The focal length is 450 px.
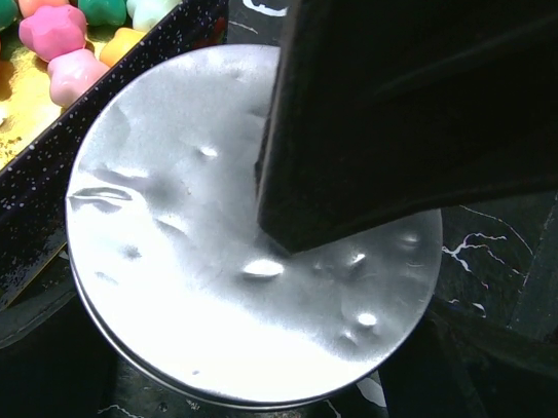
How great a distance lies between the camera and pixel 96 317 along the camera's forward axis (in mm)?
84

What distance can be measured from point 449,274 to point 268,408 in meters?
0.11

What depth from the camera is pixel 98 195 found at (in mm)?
88

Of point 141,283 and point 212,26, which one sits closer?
point 141,283

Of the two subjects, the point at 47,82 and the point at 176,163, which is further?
the point at 47,82

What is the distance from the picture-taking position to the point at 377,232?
96 mm

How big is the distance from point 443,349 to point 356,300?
18 millimetres

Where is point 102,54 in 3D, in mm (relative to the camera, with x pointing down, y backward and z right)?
(-57, -161, -65)

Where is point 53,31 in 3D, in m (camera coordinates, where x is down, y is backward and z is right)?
(-0.063, -0.153, -0.080)

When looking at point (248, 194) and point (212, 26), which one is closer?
point (248, 194)

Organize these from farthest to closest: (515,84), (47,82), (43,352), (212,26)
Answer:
(47,82) → (212,26) → (43,352) → (515,84)

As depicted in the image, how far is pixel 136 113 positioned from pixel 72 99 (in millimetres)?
73

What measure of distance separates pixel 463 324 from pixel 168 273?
61 mm

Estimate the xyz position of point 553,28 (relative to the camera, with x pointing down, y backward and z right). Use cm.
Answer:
(-1.7, -4.3, 2.5)

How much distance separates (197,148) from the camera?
0.10 m

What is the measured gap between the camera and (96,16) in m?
0.17

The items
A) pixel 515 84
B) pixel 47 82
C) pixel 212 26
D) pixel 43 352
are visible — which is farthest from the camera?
pixel 47 82

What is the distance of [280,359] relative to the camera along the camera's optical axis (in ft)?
0.27

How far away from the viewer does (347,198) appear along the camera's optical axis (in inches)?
2.90

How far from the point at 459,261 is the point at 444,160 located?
122mm

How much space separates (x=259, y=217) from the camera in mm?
84

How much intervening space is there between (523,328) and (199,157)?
144 millimetres

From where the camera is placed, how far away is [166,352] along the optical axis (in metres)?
0.08
